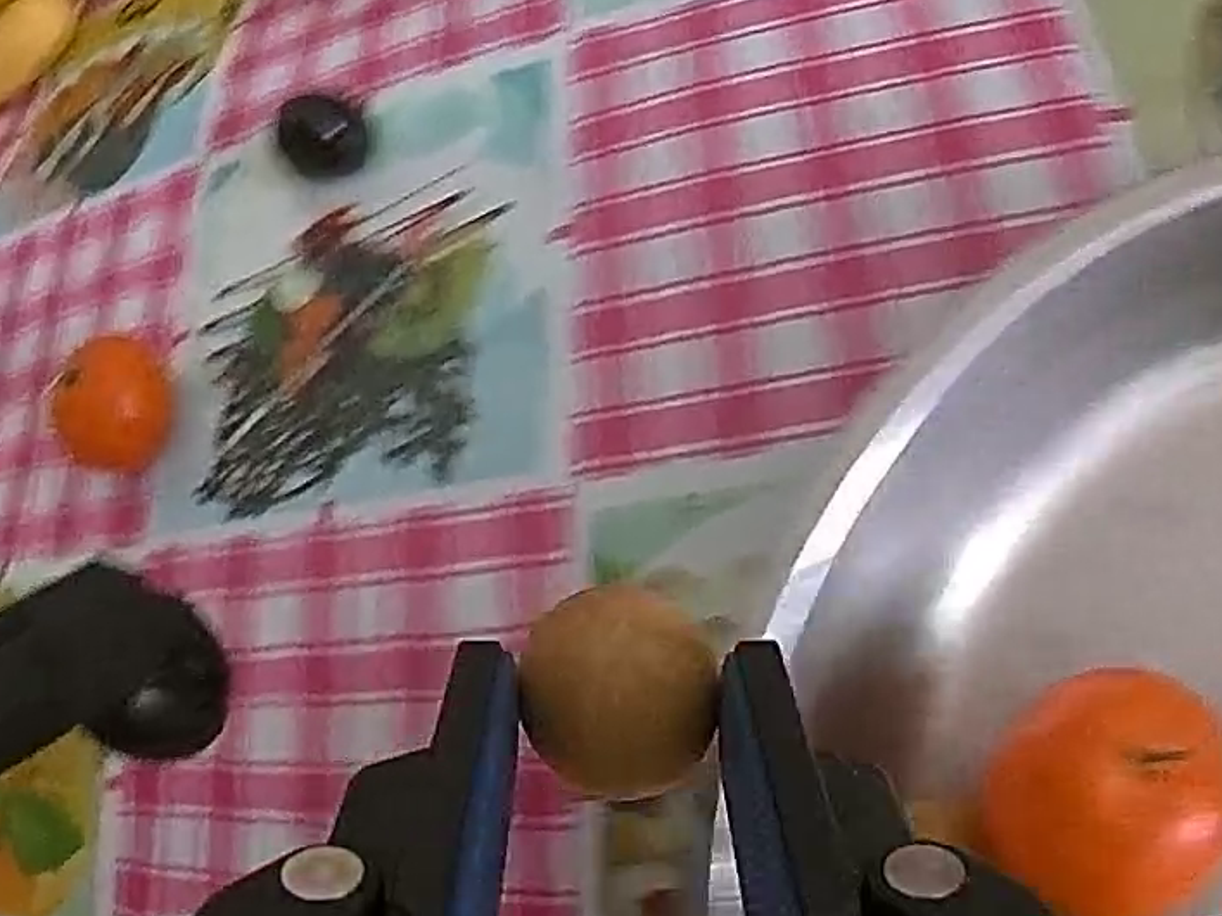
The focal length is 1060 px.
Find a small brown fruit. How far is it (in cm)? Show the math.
Pixel: (614, 667)
Edges: (617, 585), (617, 799)
Apparent span = 799 − 585 = 214 px
True span ≈ 2.7 cm
Distance from the camera = focal length × true span / apparent span = 1060 × 2.7 / 214 = 13.4 cm
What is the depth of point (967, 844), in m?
0.144
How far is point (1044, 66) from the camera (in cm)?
21.4
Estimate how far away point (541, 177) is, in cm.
25.6
